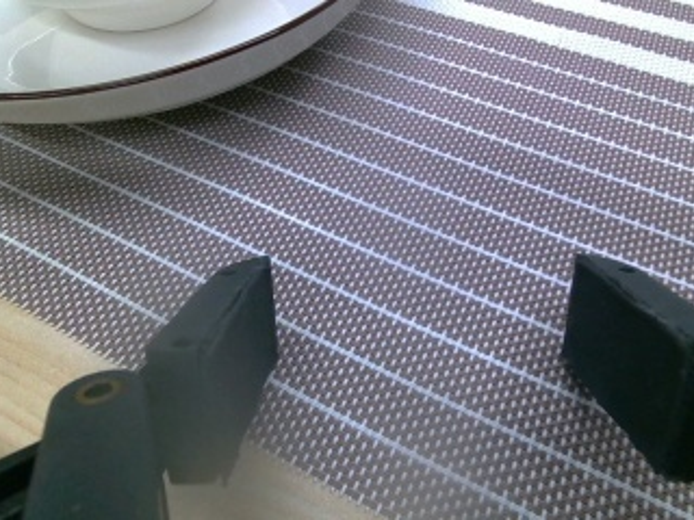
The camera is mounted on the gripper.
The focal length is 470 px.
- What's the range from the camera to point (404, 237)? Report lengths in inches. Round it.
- 5 inches
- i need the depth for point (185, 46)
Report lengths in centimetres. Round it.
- 16 centimetres
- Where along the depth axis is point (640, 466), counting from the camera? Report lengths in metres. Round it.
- 0.09 metres
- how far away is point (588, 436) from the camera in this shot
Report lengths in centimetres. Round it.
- 9 centimetres
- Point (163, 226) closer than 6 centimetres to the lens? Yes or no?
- No
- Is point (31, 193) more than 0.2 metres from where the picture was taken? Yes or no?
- No
